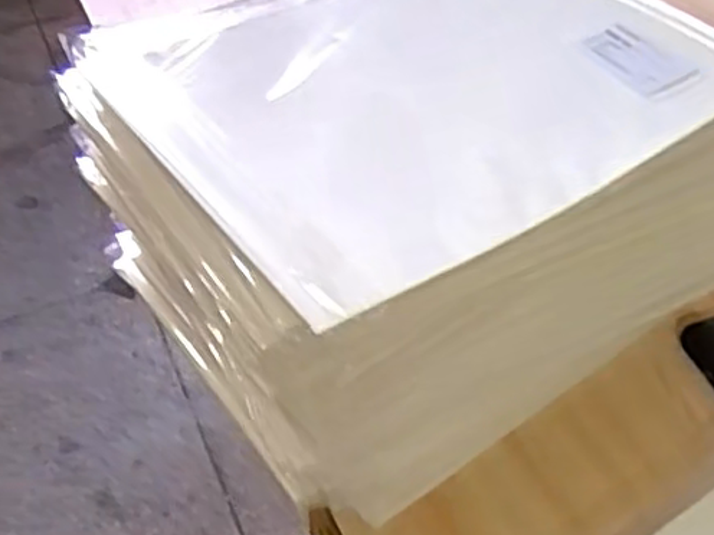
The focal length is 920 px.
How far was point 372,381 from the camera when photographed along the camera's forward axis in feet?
1.45

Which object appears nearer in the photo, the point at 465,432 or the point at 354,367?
the point at 354,367

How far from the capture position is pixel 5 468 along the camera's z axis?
1.39 m

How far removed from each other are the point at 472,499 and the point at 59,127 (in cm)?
149.1

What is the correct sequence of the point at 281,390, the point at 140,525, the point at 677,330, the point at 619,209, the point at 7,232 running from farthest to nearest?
the point at 7,232 → the point at 140,525 → the point at 677,330 → the point at 619,209 → the point at 281,390

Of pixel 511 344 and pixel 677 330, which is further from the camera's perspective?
pixel 677 330

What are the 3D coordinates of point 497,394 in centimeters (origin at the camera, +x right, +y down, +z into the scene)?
(7.6, 6.9, 51.2)

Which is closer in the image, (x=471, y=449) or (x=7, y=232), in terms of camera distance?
(x=471, y=449)

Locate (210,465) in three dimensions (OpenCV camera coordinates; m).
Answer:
(-0.223, 0.300, 1.400)

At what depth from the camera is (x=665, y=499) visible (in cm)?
52.8

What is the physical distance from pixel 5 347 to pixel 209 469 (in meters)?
0.41

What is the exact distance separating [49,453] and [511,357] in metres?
1.09

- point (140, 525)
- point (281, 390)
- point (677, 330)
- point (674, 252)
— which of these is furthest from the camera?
point (140, 525)

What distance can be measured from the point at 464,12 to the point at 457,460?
0.881 ft

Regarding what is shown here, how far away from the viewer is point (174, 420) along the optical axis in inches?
56.72

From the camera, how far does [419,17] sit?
559 millimetres

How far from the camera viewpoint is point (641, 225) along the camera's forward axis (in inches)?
18.70

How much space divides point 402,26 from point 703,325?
0.27 meters

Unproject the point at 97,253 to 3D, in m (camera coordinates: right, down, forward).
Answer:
(-0.471, -0.025, 1.637)

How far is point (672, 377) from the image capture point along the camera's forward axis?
1.915 feet

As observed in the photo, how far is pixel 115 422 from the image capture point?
1.44 m

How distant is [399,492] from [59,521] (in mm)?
974

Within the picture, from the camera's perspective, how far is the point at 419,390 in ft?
1.54
